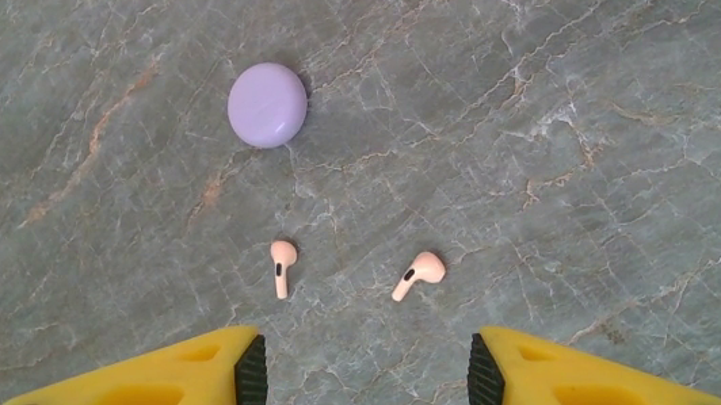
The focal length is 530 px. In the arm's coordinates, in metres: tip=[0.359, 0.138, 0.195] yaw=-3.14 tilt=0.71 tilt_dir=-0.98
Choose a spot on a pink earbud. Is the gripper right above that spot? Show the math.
Pink earbud: at (282, 266)
Spot straight below the gripper: (526, 264)
Error right in the picture ≈ -0.129 m
Error up in the picture ≈ -0.005 m
Picture right, in the arm's axes = (cos(yaw), sin(yaw)) = (cos(-3.14), sin(-3.14)) = (-1.000, -0.002)
Picture up, in the arm's axes = (-sin(yaw), cos(yaw)) = (0.002, -1.000)
Move = error right × picture right + error up × picture up = -0.129 × (-1.000, -0.002) + (-0.005) × (0.002, -1.000) = (0.129, 0.005) m
Goal = tip + move = (0.359, 0.138) + (0.129, 0.005) = (0.488, 0.143) m
Distance to move = √(0.129² + 0.005²) = 0.129 m
Lined up (within 0.02 m)? 0.129 ≥ 0.02, so no
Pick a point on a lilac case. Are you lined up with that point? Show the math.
Lilac case: at (267, 106)
Spot straight below the gripper: (526, 264)
Error right in the picture ≈ -0.134 m
Error up in the picture ≈ 0.084 m
Picture right, in the arm's axes = (cos(yaw), sin(yaw)) = (cos(-3.14), sin(-3.14)) = (-1.000, -0.002)
Picture up, in the arm's axes = (-sin(yaw), cos(yaw)) = (0.002, -1.000)
Move = error right × picture right + error up × picture up = -0.134 × (-1.000, -0.002) + 0.084 × (0.002, -1.000) = (0.134, -0.084) m
Goal = tip + move = (0.359, 0.138) + (0.134, -0.084) = (0.493, 0.054) m
Distance to move = √(0.134² + (-0.084)²) = 0.158 m
Lined up (within 0.02 m)? 0.158 ≥ 0.02, so no
